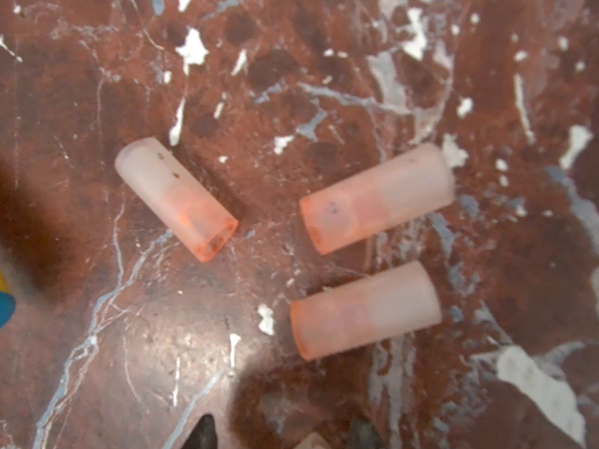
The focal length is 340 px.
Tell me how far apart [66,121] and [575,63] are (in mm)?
151

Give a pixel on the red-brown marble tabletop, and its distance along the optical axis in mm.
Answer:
[591, 89], 90 mm

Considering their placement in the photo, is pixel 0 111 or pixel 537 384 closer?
pixel 537 384

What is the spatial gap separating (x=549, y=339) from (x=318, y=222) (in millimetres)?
65

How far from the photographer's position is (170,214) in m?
0.092

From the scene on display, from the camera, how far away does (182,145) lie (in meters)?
0.106

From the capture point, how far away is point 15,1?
117mm

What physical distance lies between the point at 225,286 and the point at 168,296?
2.0cm

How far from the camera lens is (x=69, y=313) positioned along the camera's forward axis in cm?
11.2

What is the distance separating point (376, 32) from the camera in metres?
0.098

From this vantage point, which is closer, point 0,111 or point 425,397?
point 425,397

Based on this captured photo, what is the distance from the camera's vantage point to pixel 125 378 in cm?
10.8

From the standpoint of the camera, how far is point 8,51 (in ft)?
0.385

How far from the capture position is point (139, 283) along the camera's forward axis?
0.108 m

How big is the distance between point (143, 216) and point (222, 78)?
4.8 centimetres

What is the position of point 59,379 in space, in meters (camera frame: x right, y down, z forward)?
(-0.085, 0.051, 0.112)

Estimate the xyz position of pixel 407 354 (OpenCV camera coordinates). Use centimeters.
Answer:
(2.9, 3.4, 9.5)
